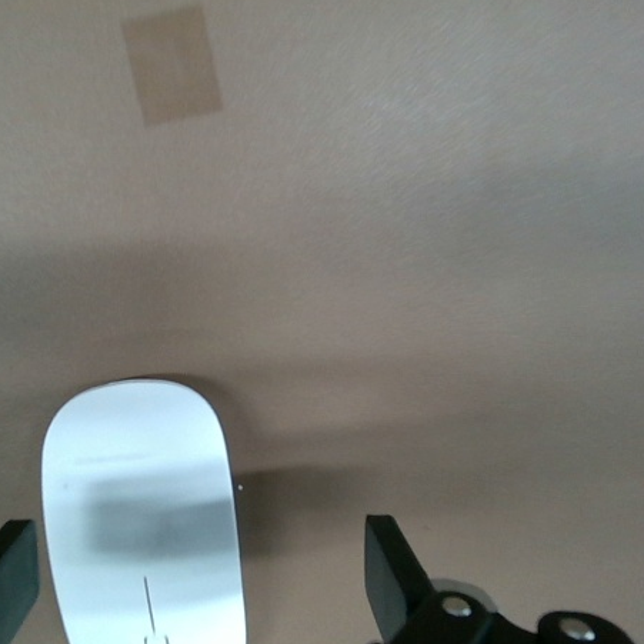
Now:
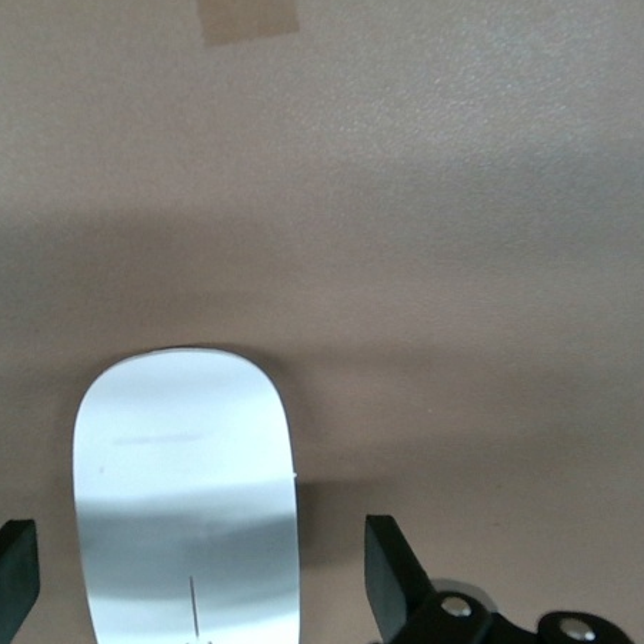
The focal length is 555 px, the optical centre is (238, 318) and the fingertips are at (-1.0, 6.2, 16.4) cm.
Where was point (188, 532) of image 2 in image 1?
[140, 538]
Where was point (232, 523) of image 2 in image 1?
[176, 525]
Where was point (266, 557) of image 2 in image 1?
[210, 557]
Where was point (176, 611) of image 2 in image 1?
[134, 610]
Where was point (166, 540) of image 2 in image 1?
[122, 545]
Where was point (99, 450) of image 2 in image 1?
[63, 469]
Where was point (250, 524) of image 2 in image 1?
[192, 525]
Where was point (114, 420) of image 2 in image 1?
[76, 444]
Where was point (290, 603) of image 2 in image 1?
[235, 597]
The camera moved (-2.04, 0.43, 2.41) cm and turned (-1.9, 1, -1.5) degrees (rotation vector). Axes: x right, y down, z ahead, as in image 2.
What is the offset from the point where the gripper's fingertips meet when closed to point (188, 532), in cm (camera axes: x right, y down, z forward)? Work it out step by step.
In image 1: (140, 538)
Lens distortion: small
Without the rotation = (140, 538) rotated by (1.9, -1, 1.5) degrees = (126, 515)
Parallax in x = 126 − 188 = -62 px
Pixels from centre = 126 − 238 = -112 px
Depth = (focal length × move right − pixels from centre × move ahead) / parallax = (555 × (-2.04) − (-112) × 2.41) / (-62) = (-1132.2 − (-269.92)) / (-62) = -862.28 / (-62) = 13.9 cm
Right of the camera = (x − centre x) × depth / focal length = (188 − 238) × 13.9 / 555 = -1.3 cm
Down from the camera = (y − centre y) × depth / focal length = (532 − 318) × 13.9 / 555 = 5.4 cm
From the fingertips = (right, down, depth) − fingertips = (-1.3, 5.4, 13.9) − (-1.0, 6.2, 16.4) = (-0.3, -0.8, -2.5) cm
Would closing now pinch that exact spot? maybe
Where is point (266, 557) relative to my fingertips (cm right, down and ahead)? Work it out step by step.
In image 1: (210, 557)
Lens distortion: small
Without the rotation = (210, 557) rotated by (1.9, -1, 1.5) degrees = (195, 535)
Parallax in x = 195 − 266 = -71 px
Pixels from centre = 195 − 238 = -43 px
Depth = (focal length × move right − pixels from centre × move ahead) / parallax = (555 × (-2.04) − (-43) × 2.41) / (-71) = (-1132.2 − (-103.63)) / (-71) = -1028.57 / (-71) = 14.5 cm
Right of the camera = (x − centre x) × depth / focal length = (266 − 238) × 14.5 / 555 = 0.7 cm
Down from the camera = (y − centre y) × depth / focal length = (557 − 318) × 14.5 / 555 = 6.2 cm
From the fingertips = (right, down, depth) − fingertips = (0.7, 6.2, 14.5) − (-1.0, 6.2, 16.4) = (1.7, 0.0, -1.9) cm
Would closing now pinch that exact spot? yes
